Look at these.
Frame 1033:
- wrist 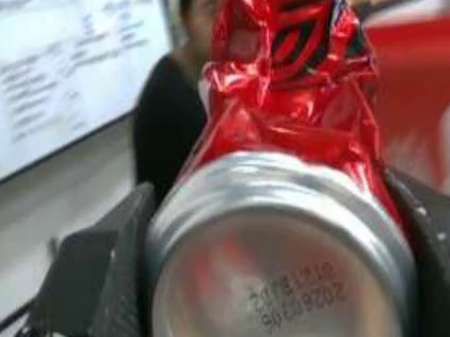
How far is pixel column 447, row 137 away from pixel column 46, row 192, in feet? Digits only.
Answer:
8.2
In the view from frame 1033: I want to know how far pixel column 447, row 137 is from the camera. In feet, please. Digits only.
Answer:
1.3
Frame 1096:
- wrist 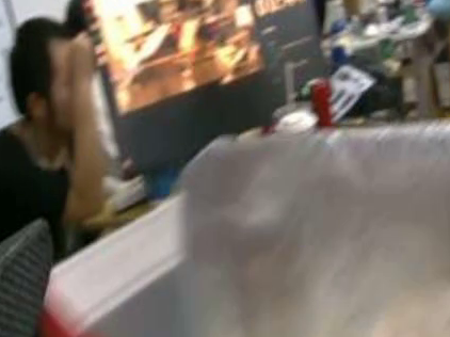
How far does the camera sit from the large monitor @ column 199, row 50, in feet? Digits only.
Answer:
4.6
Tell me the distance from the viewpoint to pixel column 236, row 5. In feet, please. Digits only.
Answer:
4.7
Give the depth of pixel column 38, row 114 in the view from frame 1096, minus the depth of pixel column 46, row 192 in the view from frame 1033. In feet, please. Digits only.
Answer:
-3.5
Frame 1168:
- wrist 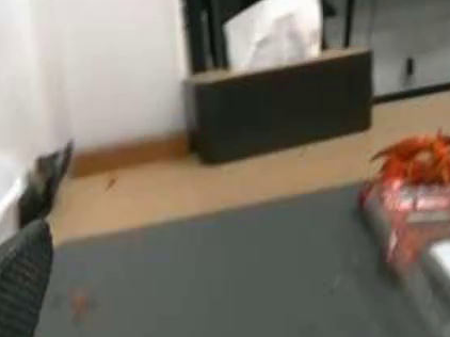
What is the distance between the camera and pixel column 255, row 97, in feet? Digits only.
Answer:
2.0
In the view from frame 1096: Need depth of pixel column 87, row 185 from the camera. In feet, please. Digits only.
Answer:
5.1
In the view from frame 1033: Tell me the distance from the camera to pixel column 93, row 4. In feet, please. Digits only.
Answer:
8.8
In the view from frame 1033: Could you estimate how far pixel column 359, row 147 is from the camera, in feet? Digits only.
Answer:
0.4
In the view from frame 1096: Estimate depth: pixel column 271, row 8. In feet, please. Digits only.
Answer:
4.8
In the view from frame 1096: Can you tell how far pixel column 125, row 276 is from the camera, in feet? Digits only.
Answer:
1.3
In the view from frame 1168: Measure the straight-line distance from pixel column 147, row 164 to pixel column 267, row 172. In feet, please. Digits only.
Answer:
0.5
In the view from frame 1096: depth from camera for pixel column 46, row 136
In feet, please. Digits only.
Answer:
5.2
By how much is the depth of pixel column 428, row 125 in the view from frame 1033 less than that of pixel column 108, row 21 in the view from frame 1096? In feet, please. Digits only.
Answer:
3.0
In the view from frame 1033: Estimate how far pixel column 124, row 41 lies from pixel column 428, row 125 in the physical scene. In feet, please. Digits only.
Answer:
8.4
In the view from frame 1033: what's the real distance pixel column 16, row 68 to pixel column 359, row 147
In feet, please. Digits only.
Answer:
8.1
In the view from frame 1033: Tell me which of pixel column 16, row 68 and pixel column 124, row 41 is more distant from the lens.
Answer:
pixel column 124, row 41
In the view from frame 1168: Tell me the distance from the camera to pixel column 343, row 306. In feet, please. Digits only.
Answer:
1.1
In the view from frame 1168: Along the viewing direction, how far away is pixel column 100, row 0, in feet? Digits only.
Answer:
2.1
